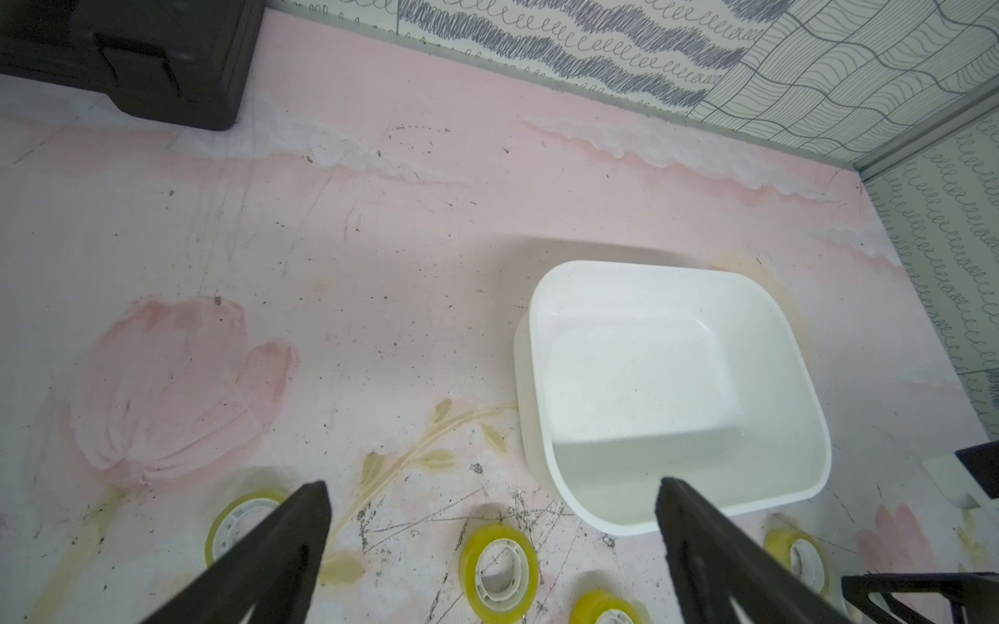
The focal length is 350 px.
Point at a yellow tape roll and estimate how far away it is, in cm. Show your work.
Position in the image: (487, 599)
Opposite edges: (459, 573), (538, 573)
Apparent size = 538 − 459 = 79 px
Real size ≈ 5.1 cm
Depth = focal length × real size / apparent size = 350 × 5.1 / 79 = 22.6 cm
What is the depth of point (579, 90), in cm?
45.6
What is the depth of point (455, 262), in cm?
30.1
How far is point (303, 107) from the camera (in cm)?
30.7
